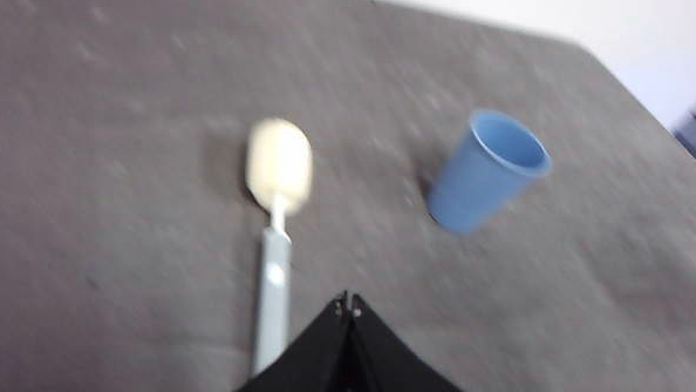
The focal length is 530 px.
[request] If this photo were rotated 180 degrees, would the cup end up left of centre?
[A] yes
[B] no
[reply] A
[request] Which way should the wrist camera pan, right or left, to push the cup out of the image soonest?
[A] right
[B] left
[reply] B
